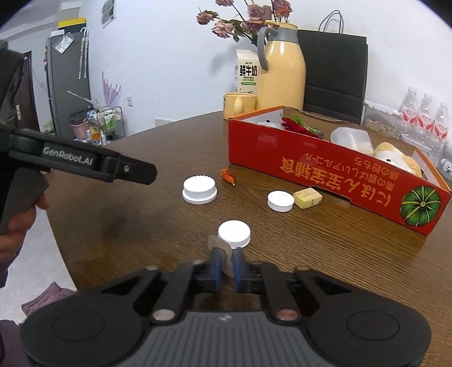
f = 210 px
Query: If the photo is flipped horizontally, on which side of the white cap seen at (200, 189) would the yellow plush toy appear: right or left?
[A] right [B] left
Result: [B] left
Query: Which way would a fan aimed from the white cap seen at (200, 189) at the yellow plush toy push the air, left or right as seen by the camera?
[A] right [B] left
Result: [A] right
